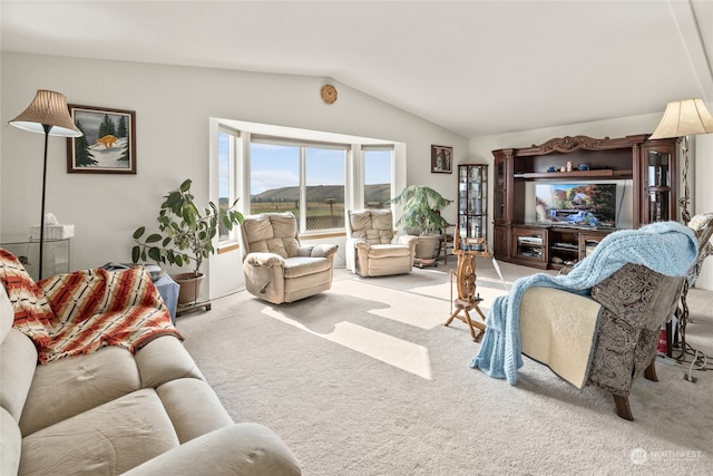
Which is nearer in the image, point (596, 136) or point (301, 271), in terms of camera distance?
point (301, 271)

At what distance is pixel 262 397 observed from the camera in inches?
85.7

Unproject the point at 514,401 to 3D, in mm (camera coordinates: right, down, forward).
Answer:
(872, 906, 2115)

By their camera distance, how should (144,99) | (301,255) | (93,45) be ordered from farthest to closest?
(301,255) → (144,99) → (93,45)

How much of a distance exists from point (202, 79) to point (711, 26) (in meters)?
4.76

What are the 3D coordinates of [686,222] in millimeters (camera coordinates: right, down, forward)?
(2719, -128, 3146)

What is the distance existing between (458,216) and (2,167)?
20.4 feet

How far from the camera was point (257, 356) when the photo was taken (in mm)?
2746

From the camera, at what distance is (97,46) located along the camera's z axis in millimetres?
3178

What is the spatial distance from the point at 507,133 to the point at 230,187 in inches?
188

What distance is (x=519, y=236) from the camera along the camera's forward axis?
20.7 feet

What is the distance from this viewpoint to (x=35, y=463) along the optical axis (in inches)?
40.4

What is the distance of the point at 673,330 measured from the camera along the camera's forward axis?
2902 millimetres

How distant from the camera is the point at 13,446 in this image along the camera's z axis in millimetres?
1019

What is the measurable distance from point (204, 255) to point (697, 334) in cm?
445

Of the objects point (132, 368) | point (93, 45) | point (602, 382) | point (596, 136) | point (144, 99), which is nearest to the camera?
point (132, 368)

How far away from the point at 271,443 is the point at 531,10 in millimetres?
3868

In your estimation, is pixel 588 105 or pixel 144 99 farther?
pixel 588 105

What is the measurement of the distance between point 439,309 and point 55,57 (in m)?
4.11

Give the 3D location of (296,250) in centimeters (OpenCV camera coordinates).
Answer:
(-72, 15, 463)

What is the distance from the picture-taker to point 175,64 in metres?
3.87

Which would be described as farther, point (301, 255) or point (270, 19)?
point (301, 255)

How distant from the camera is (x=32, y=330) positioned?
1833 millimetres
